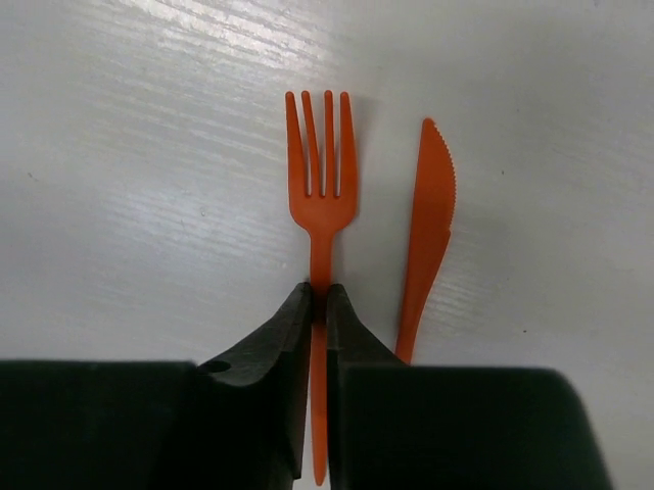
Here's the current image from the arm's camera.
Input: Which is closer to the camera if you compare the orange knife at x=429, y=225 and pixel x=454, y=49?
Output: Closer: pixel x=454, y=49
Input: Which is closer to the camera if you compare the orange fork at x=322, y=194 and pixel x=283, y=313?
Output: Closer: pixel x=283, y=313
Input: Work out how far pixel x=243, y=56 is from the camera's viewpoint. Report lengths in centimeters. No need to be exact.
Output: Depth: 12 cm.
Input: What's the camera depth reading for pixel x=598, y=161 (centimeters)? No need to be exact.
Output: Roughly 12 cm.
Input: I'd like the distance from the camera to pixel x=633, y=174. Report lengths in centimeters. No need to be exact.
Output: Roughly 12 cm from the viewpoint.
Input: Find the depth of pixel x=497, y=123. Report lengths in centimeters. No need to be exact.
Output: The camera is 12 cm from pixel x=497, y=123.
